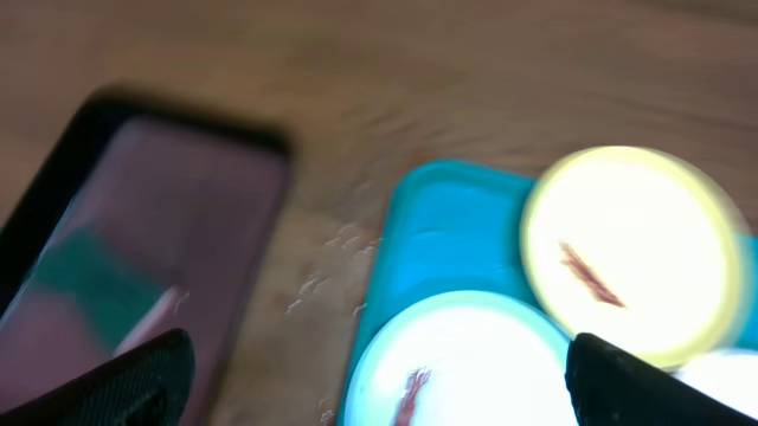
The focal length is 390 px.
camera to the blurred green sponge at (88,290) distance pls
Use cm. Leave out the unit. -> 30.4
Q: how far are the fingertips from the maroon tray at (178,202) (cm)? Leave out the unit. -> 29.9
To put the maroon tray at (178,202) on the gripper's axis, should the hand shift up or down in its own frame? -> down
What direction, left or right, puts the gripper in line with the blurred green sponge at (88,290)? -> left
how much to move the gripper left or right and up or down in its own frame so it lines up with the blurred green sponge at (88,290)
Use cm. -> left 23.2 / down 11.6
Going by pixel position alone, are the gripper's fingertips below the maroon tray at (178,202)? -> yes
